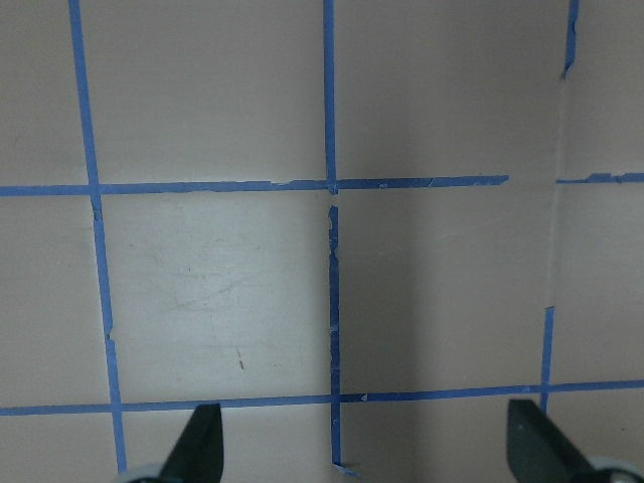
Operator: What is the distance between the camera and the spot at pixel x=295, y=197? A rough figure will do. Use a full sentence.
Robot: Seen from the camera, the spot at pixel x=295, y=197 lies at a depth of 0.48 meters.
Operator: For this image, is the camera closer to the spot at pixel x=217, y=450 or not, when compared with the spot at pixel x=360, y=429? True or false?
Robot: True.
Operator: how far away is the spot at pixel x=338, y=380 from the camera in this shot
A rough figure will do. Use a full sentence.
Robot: Measured from the camera, the spot at pixel x=338, y=380 is 0.52 meters away.
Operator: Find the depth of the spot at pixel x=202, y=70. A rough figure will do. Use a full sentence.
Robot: The range from the camera to the spot at pixel x=202, y=70 is 0.46 meters.
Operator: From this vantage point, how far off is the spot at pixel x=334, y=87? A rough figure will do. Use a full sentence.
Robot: From the lens, the spot at pixel x=334, y=87 is about 0.47 meters away.
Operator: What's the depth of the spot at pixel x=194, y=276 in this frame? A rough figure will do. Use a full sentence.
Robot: The spot at pixel x=194, y=276 has a depth from the camera of 0.49 meters.
